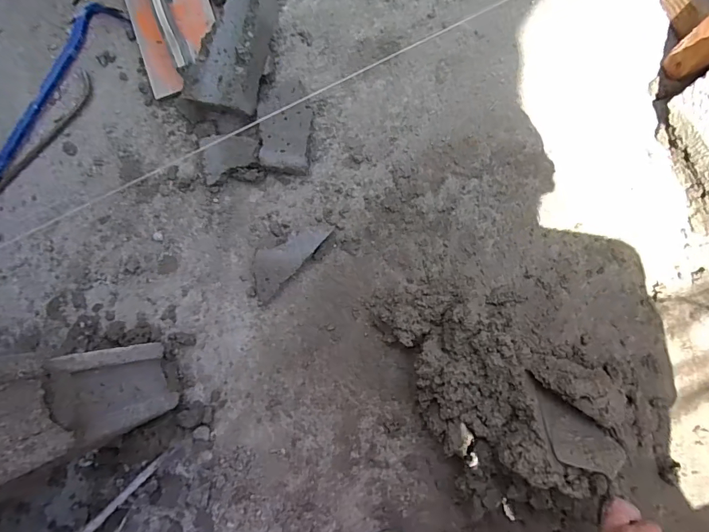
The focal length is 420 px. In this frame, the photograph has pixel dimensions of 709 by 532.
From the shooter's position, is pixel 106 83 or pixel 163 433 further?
pixel 106 83

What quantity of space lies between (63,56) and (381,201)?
0.63 meters

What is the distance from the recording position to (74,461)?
0.67m

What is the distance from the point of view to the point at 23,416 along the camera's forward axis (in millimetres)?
396

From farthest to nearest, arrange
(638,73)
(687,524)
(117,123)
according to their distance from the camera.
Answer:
(117,123)
(638,73)
(687,524)

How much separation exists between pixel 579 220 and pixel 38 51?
3.213 ft

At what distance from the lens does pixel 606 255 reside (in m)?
0.59

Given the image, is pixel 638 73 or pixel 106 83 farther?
pixel 106 83

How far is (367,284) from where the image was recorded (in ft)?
2.11

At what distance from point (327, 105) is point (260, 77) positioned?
111 mm

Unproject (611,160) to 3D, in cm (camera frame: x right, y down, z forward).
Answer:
(38.8, -15.9, 60.2)

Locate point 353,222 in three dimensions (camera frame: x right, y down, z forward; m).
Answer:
(0.000, -0.069, 0.656)

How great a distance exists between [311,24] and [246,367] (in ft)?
1.86

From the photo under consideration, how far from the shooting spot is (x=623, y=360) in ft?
1.88

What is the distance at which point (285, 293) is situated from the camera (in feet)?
2.17

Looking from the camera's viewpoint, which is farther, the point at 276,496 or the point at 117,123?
the point at 117,123

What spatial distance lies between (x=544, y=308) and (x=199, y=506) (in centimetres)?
57.2

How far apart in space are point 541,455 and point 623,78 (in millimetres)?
563

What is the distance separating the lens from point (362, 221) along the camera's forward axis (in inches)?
25.73

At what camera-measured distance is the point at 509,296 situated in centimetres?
60.3

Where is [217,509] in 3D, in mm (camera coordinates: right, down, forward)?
(-194, 347, 650)

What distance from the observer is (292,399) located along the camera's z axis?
64.9 centimetres

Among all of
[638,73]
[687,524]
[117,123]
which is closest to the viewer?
[687,524]
